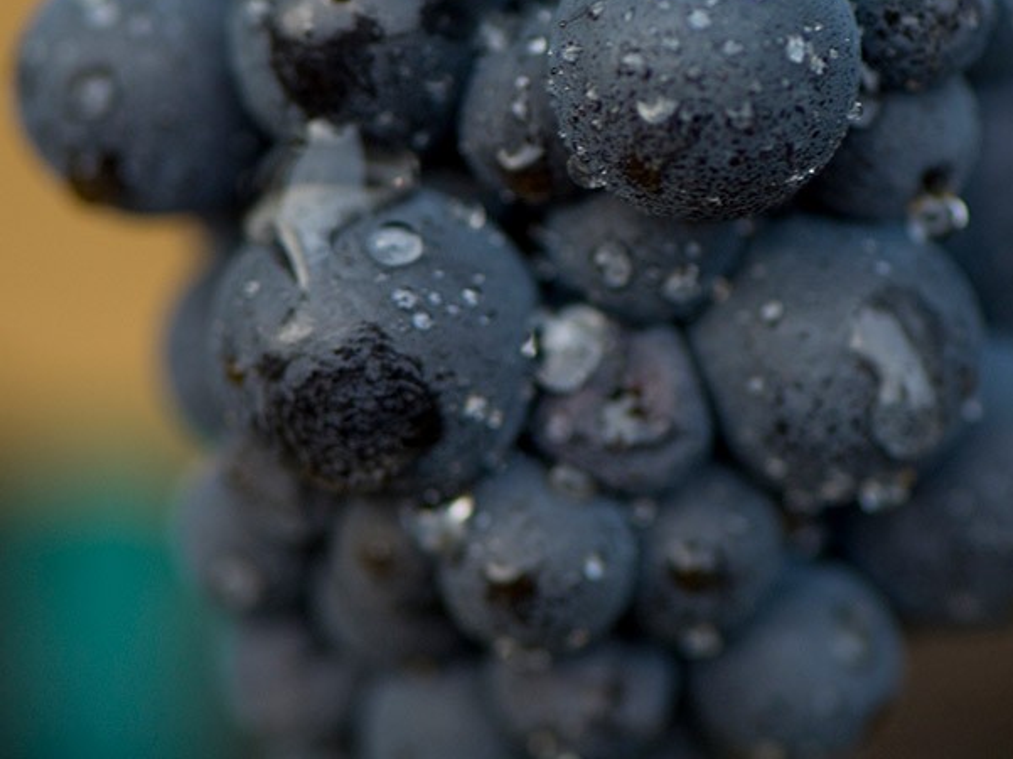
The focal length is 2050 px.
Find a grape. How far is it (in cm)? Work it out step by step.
Position in the image: (381, 346)
Opposite edges: (216, 356), (523, 339)
Size in pixels = sqrt((523 - 216)^2 + (356 - 339)^2) = 307 px
Actual size ≈ 1.4 cm
Distance = focal length * actual size / size in pixels = 2050 * 1.4 / 307 = 9.3 cm
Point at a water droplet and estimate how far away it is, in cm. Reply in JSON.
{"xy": [897, 383], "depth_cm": 9.7}
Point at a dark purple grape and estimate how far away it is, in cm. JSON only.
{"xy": [702, 64], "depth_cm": 8.1}
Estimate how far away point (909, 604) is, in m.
0.111
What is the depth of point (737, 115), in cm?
8.2
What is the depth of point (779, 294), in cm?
9.6
